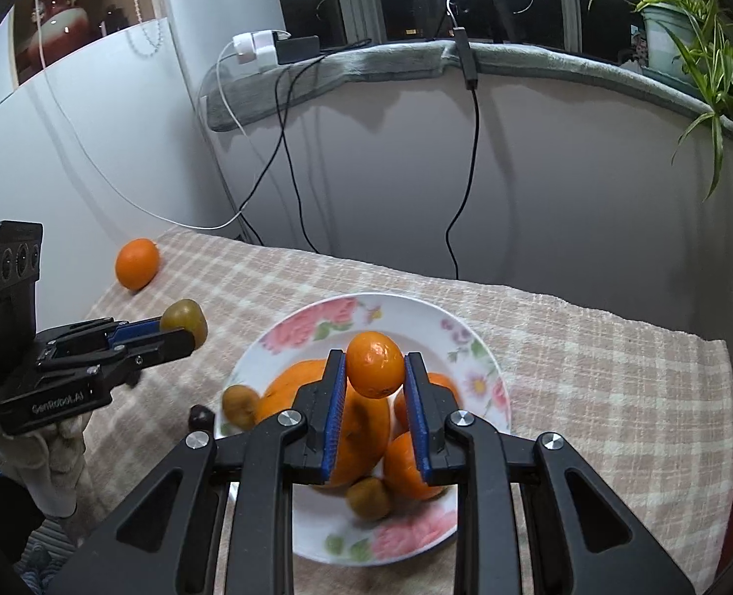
Input: The spot at column 482, row 364 is how far from the camera, in centimeters? Number only.
Output: 16.9
Input: Would you say the spot at column 182, row 82 or the spot at column 429, row 100 is farther from the camera?
Output: spot at column 182, row 82
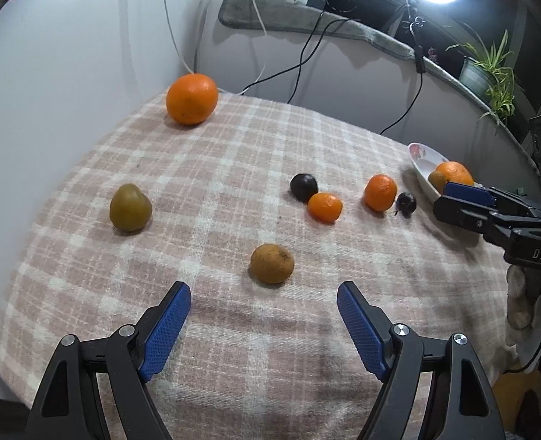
Input: The spot at column 271, row 178 is how far from the camera, in centimeters? Number only.
Output: 21.1
Input: Would you say the spot at column 387, row 233 or the spot at column 272, row 310 is farther from the camera?
Output: spot at column 387, row 233
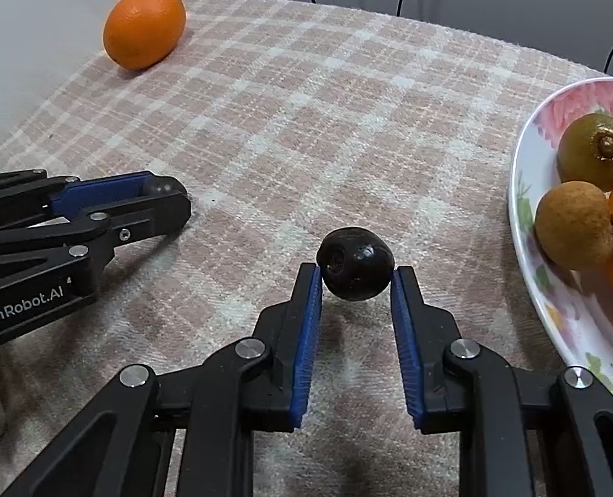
Input: The spot at column 421, row 459 is how far from the camera, in centimeters? Number only.
Output: 10.7
Input: Would you say the spot at column 372, row 369 or the spot at column 414, row 162 is farther from the camera?
Output: spot at column 414, row 162
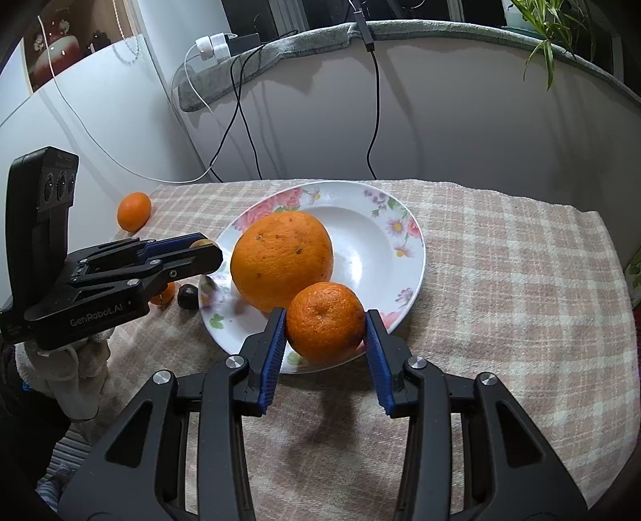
Input: The spot at column 403, row 197 is how far from the camera, in centimeters? Number only.
Output: 24.4
Input: Would you say the spot at column 497, row 108 or the spot at column 274, row 217 is farther from the camera?
Output: spot at column 497, row 108
